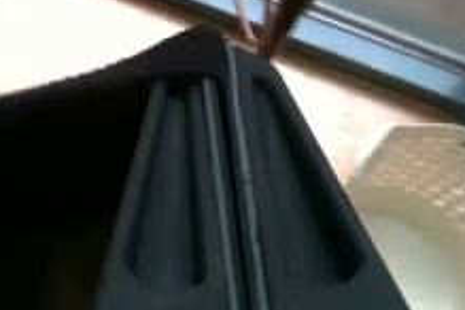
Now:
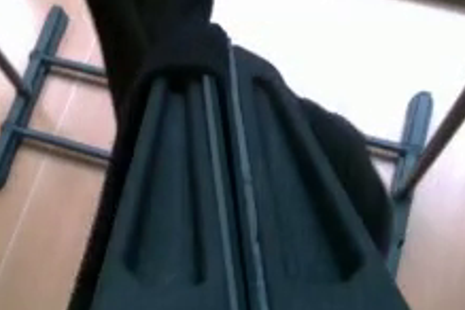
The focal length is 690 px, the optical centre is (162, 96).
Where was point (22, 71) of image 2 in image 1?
out of view
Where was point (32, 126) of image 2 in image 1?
out of view
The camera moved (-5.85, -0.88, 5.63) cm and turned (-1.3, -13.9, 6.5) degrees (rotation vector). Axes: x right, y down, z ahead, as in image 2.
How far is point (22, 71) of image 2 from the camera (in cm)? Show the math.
Same point in image 1: out of view, so can't triangulate
Depth by eye: about 144.8 cm
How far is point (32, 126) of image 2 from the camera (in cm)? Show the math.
Same point in image 1: out of view, so can't triangulate
Depth by eye: about 139.8 cm
